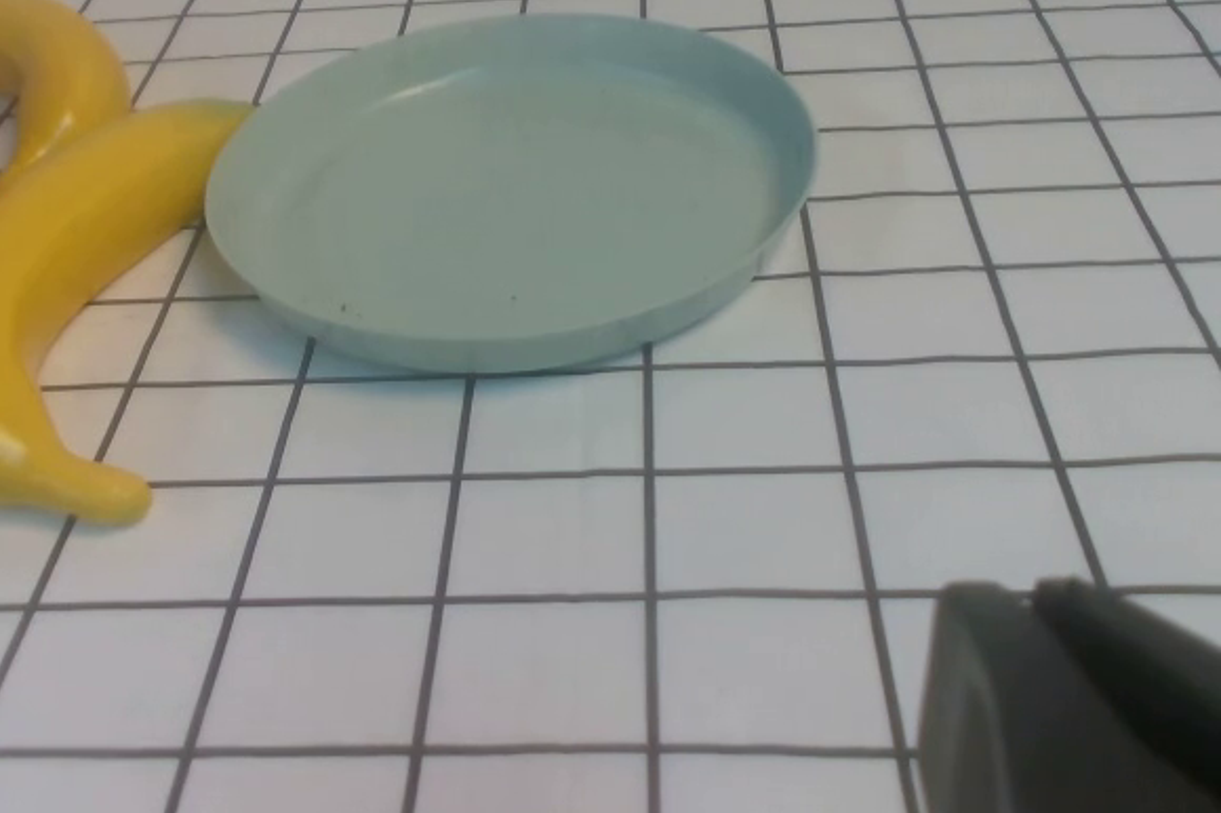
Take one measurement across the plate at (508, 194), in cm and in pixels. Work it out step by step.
True span ~ 17.9 cm
Opposite edges: (207, 194), (805, 194)
Span in the image = 805 - 207 = 598 px
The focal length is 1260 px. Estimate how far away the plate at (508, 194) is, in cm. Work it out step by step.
Distance from the camera = focal length * true span / span in the image = 1260 * 17.9 / 598 = 37.7 cm
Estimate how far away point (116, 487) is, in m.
0.307
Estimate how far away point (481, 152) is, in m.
0.426
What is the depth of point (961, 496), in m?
0.303
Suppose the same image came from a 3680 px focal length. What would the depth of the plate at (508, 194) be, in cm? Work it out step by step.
Distance from the camera = focal length * true span / span in the image = 3680 * 17.9 / 598 = 110.2 cm
